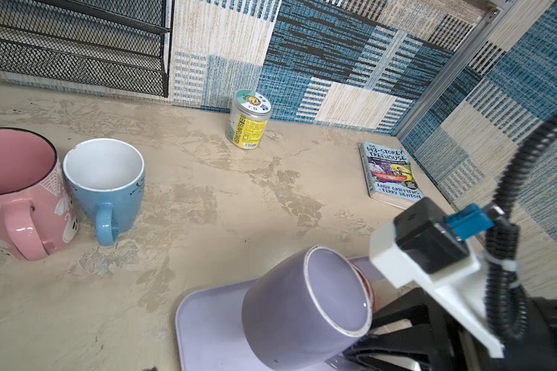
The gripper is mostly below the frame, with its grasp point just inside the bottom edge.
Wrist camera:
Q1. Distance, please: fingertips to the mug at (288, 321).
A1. Approximately 4.3 in

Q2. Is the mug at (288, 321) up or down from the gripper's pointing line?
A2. Down

